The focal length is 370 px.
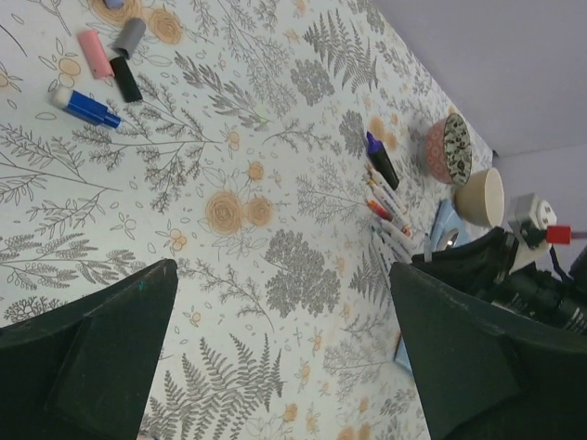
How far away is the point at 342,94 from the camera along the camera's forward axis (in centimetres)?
46.2

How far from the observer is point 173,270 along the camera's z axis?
0.486 feet

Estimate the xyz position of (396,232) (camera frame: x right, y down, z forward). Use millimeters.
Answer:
(145, 18, 517)

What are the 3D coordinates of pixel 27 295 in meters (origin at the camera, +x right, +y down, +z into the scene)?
(-0.164, 0.047, 0.218)

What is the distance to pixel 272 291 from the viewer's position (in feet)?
1.192

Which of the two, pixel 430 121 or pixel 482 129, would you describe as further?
pixel 482 129

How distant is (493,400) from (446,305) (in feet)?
0.089

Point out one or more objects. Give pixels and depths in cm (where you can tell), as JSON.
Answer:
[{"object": "patterned bowl", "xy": [449, 149]}, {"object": "purple cap", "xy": [382, 161], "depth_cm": 49.7}]

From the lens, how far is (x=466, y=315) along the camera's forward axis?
89mm

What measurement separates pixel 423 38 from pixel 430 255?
0.360 metres

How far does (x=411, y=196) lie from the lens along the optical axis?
58.5cm

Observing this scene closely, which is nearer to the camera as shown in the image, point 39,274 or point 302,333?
point 39,274

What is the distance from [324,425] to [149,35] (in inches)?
16.88

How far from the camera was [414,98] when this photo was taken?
607 millimetres

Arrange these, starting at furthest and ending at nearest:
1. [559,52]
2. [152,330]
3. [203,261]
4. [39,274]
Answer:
[559,52] > [203,261] > [39,274] > [152,330]

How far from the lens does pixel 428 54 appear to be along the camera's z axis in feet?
2.050

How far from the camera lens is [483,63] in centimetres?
63.0
